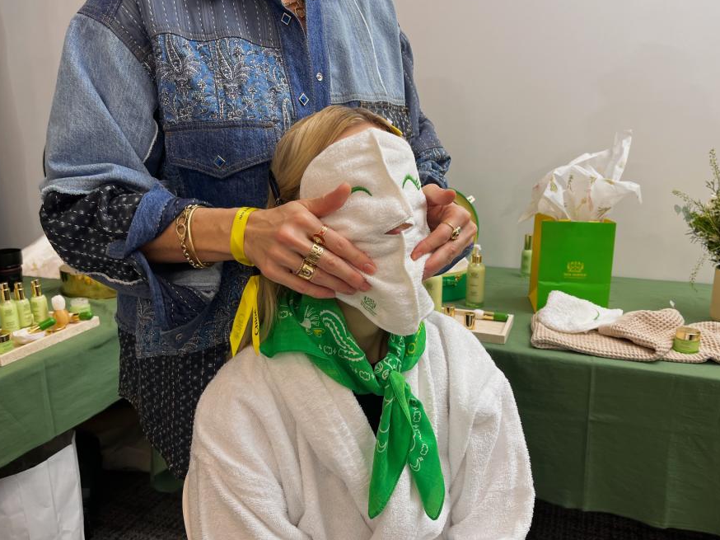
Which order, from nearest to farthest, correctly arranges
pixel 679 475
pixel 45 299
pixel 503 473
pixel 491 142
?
pixel 503 473
pixel 679 475
pixel 45 299
pixel 491 142

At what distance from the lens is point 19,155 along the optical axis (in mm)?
2701

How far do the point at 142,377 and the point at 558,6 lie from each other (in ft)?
5.75

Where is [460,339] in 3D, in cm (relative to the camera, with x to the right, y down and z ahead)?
(19, 13, 107)

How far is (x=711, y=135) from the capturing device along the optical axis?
186 cm

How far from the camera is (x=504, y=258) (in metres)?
2.21

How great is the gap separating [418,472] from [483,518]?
0.17 metres

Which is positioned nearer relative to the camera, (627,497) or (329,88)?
(329,88)

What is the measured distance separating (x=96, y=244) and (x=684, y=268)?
1.92 metres

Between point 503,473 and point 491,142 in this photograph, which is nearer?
point 503,473

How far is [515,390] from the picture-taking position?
58.0 inches

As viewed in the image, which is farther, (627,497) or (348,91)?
(627,497)

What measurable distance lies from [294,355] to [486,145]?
1.46 m

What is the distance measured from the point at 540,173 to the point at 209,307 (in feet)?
4.92

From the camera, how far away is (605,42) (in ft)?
6.19

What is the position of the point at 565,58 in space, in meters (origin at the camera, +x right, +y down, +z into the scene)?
(0.71, -0.73, 1.94)

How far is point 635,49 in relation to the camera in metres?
1.87

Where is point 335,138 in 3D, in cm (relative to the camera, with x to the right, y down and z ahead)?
(-4, -20, 87)

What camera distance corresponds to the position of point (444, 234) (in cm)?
86

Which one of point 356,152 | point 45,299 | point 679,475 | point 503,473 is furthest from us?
point 45,299

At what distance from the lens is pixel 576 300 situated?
5.20 ft

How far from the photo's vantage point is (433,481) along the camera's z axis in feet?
2.95

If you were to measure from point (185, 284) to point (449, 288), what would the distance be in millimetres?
1082
